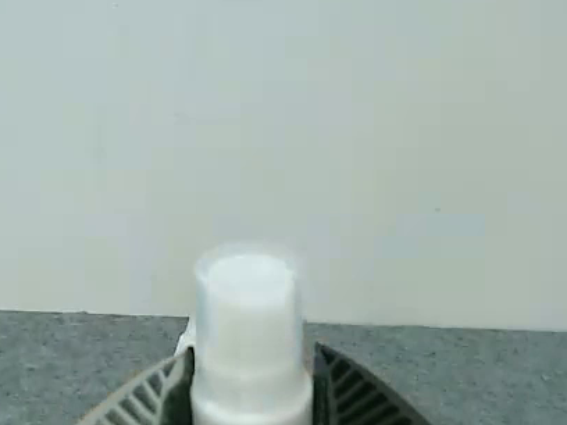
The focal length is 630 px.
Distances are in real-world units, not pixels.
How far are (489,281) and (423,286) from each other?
0.067m

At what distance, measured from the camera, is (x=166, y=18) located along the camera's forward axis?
1.423 ft

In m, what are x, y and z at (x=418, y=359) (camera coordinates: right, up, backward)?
(0.103, -0.111, -0.469)

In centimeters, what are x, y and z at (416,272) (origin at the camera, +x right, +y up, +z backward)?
(12.6, -5.7, -59.0)

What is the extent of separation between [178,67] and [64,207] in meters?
0.148

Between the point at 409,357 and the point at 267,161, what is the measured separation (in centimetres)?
19.0

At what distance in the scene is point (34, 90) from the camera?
0.446 meters

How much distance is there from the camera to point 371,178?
53.0 centimetres

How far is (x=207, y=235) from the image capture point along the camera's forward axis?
0.542 m

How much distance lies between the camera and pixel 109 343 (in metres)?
0.441

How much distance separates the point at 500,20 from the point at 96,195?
0.331 m

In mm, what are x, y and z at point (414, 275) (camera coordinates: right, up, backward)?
(125, -60, -591)

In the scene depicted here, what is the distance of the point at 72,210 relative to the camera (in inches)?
19.85

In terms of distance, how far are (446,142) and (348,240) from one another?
0.395 ft

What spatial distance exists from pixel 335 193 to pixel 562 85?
7.67 inches

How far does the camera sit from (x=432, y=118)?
1.656ft

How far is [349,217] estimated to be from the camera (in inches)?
21.64

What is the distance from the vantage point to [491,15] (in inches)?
18.27
